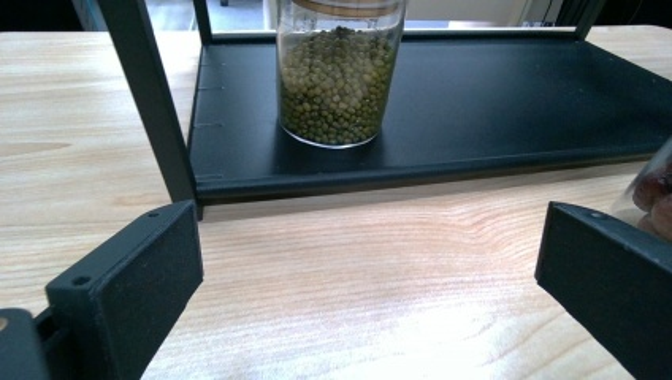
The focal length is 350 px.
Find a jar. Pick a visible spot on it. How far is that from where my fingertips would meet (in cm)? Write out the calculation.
Where the fingertips would meet: at (365, 212), depth ≈ 11.4 cm
Jar: at (339, 35), depth ≈ 15.6 cm
Forward = object depth - fingertip depth = 15.6 - 11.4 = 4.2 cm
Right of the fingertips ≈ -0.8 cm
Down from the fingertips ≈ -7.8 cm
Total distance = sqrt(forward^2 + right^2 + down^2) = sqrt(4.2^2 + (-0.8)^2 + (-7.8)^2) = 8.9 cm
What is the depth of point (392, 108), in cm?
23.0
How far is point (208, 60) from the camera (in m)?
0.26
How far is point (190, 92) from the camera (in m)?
0.25
